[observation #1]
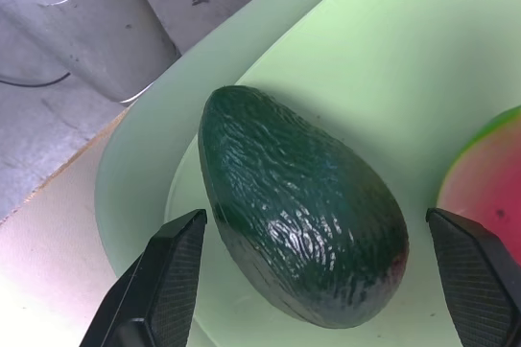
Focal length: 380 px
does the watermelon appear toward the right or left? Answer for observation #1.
right

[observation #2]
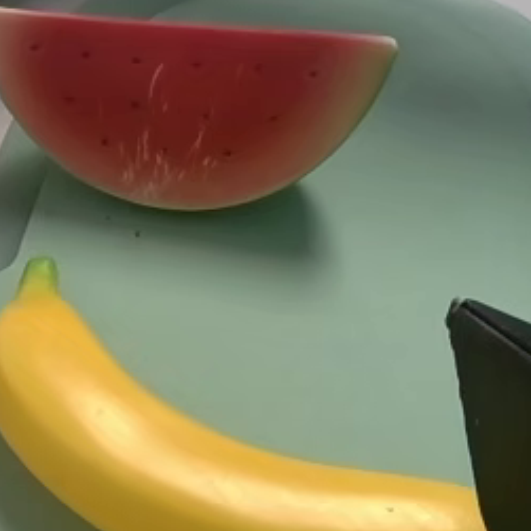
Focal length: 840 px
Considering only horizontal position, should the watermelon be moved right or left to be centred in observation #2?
right

